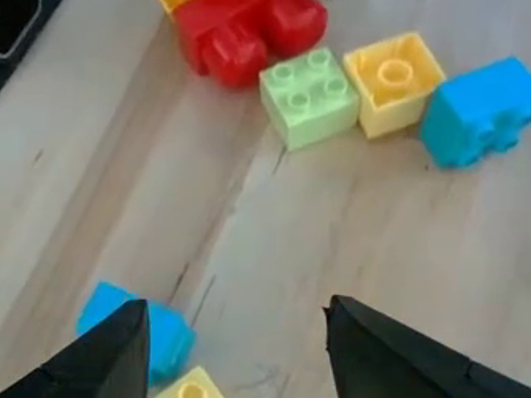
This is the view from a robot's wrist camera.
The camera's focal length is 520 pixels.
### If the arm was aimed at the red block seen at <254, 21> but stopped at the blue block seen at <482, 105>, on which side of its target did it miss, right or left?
Right

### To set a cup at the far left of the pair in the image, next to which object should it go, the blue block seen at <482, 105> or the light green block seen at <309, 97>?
The light green block

